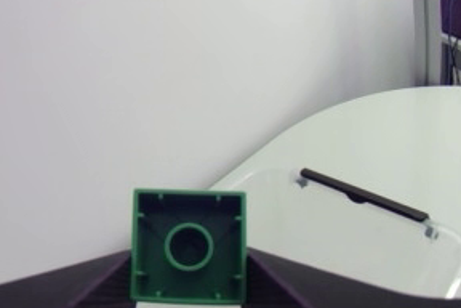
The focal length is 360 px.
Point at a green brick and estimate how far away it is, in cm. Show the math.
Location: (189, 249)
Edge pixels: (132, 247), (245, 247)
Size in pixels = 245 - 132 = 113 px
Actual size: about 3.2 cm
Distance from the camera = focal length * actual size / size in pixels = 360 * 3.2 / 113 = 10.2 cm
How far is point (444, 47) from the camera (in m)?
1.07
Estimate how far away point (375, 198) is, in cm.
22.2
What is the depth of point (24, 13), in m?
0.36
